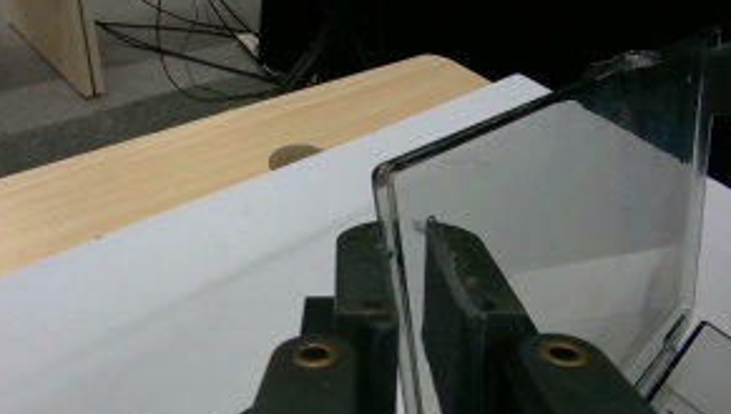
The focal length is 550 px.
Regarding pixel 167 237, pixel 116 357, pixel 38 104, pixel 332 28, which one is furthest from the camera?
pixel 38 104

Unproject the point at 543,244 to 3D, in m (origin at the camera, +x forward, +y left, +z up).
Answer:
(0.164, -0.054, -0.011)

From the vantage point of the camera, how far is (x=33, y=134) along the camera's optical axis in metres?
1.40

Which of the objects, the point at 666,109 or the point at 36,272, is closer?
the point at 666,109

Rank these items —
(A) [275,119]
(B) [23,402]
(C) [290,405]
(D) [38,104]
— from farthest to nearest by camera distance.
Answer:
(D) [38,104] > (A) [275,119] > (B) [23,402] > (C) [290,405]

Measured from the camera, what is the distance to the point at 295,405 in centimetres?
6.1

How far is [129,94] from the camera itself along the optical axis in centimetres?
161.8

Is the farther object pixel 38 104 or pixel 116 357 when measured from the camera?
pixel 38 104

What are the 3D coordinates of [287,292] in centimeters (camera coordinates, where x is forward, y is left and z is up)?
(27.2, 3.9, -4.3)

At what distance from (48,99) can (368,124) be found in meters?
1.42

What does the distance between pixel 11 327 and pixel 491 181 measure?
215 millimetres

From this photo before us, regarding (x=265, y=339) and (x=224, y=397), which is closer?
(x=224, y=397)

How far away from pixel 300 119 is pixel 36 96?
56.00 inches

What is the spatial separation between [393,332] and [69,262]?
23.5 cm

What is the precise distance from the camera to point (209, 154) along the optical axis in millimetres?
382

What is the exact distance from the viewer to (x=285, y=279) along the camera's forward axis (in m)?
0.28

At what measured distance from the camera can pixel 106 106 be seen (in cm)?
155.0

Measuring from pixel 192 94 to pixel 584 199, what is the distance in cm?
164.5

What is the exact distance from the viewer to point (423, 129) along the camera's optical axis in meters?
0.42

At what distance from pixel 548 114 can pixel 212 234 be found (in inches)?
7.74

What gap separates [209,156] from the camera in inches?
14.98

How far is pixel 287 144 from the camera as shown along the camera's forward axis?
0.41m

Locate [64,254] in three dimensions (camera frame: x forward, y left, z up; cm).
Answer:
(26.4, 14.8, -2.3)
